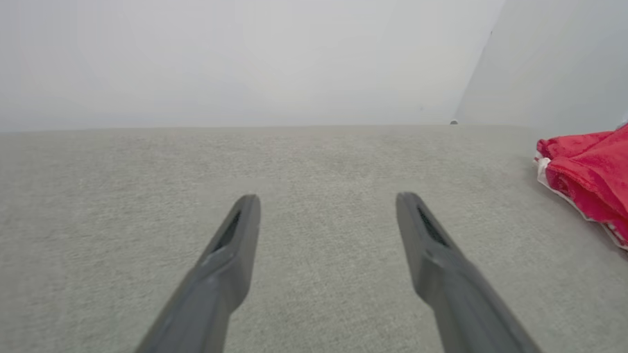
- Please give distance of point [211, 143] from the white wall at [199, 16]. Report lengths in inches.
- Estimated: 8.5 in.
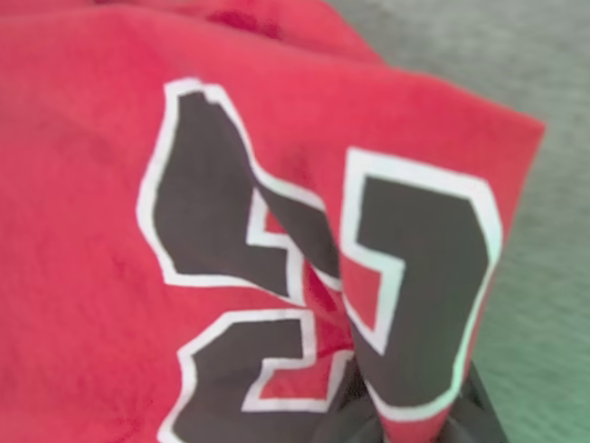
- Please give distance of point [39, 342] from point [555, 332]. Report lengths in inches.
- Estimated: 5.8 in.
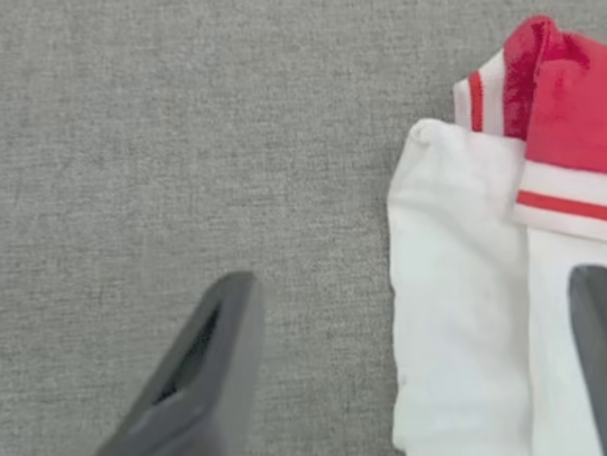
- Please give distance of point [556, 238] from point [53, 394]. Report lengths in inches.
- Estimated: 5.2 in.
